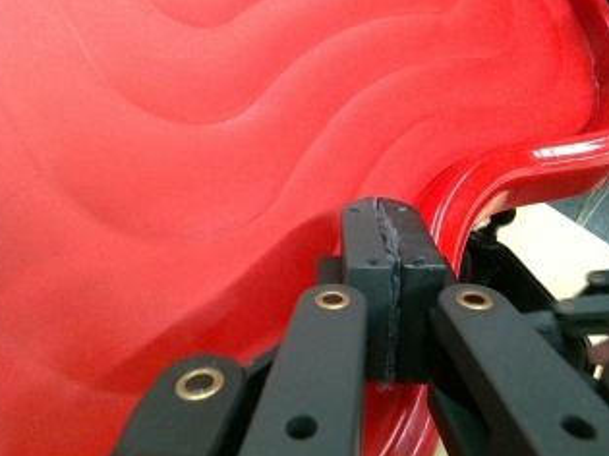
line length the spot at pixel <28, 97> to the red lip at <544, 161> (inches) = 5.5
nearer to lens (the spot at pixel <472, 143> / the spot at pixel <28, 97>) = spot at pixel <28, 97>
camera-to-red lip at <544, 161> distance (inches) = 5.1
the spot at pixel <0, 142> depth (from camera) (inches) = 3.4
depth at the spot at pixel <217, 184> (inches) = 4.1
